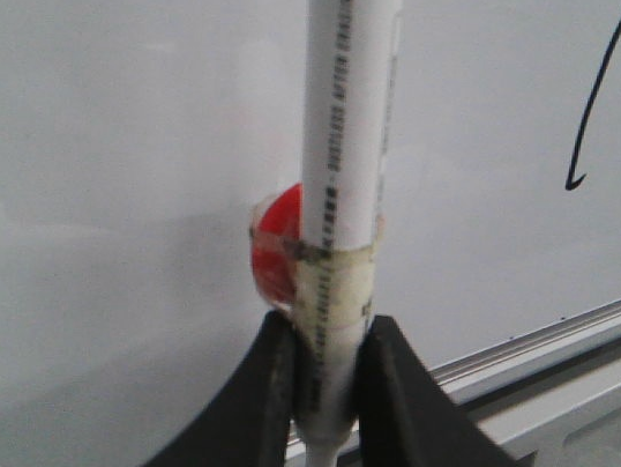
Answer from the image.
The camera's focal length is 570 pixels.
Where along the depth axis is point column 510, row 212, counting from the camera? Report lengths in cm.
19.6 cm
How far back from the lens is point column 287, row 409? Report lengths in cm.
8.7 cm
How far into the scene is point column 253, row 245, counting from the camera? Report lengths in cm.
11.1 cm
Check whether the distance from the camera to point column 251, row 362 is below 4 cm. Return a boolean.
false
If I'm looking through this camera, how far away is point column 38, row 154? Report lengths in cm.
11.7 cm
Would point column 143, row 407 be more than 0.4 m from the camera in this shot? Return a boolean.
false
